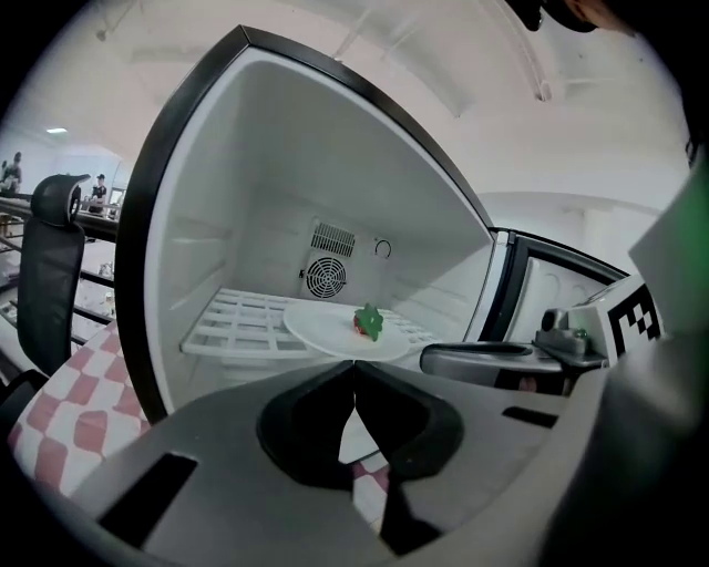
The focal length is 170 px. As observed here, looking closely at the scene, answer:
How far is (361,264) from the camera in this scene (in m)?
0.352

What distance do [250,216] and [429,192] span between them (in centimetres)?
25.3

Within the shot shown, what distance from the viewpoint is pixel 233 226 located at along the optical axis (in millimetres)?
187

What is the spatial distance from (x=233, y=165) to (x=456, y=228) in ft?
0.961

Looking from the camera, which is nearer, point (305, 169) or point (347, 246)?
point (305, 169)

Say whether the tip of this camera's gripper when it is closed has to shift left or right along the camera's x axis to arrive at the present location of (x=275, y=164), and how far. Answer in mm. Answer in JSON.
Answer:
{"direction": "left", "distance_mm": 106}

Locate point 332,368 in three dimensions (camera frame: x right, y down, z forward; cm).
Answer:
(-1.3, 5.1, 9.0)

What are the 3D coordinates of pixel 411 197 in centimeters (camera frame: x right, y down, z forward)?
(6.9, -10.3, 18.8)

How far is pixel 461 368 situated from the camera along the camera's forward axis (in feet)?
0.337

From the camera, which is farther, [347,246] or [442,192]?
[347,246]

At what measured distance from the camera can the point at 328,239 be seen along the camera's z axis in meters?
0.302

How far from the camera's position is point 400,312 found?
0.368 metres

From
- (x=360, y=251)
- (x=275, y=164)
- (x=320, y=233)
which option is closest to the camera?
(x=275, y=164)

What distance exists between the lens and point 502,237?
21.8cm

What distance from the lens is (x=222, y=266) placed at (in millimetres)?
187

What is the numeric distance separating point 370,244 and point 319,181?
0.591 ft

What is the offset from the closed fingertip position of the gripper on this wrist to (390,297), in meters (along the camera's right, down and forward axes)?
(0.077, -0.013, 0.288)

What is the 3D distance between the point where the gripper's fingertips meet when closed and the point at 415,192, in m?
0.179

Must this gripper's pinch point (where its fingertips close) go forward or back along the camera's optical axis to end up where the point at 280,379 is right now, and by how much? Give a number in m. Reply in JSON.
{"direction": "back", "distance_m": 0.037}

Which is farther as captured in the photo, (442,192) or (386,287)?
(386,287)

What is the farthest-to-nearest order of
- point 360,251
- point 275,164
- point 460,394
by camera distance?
point 360,251
point 275,164
point 460,394

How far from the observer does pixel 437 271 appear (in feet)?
1.015

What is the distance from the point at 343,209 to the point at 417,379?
27.8 cm

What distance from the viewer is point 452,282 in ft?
0.926

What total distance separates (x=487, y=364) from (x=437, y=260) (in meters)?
0.256

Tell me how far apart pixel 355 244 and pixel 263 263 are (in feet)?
0.578

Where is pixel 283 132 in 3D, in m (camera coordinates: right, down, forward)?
(-0.064, -0.132, 0.112)
